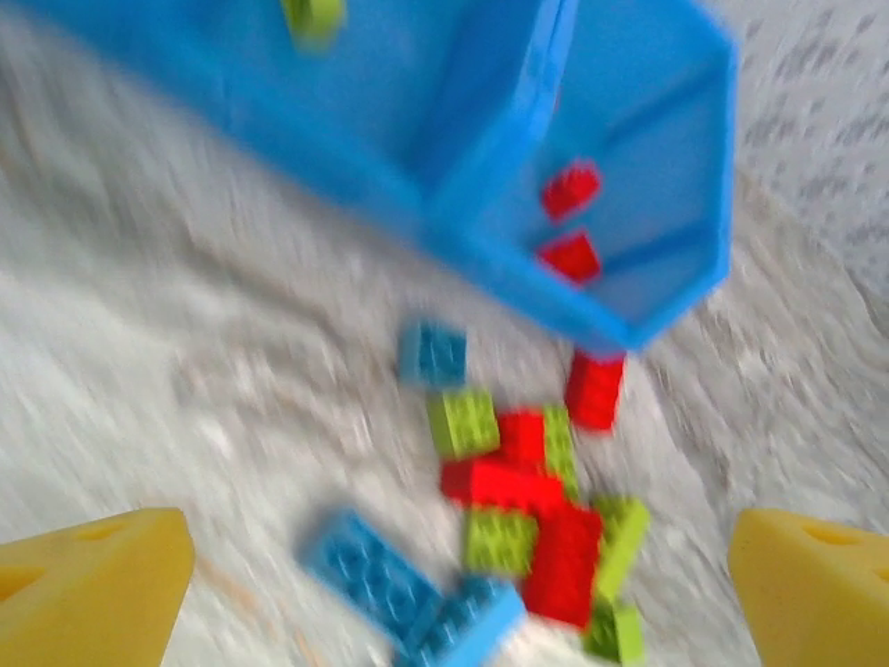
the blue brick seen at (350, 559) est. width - 30mm
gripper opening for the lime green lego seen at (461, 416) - 36mm
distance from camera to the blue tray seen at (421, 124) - 348mm
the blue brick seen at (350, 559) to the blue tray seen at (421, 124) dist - 259mm
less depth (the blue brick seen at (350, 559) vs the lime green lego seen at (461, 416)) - the blue brick
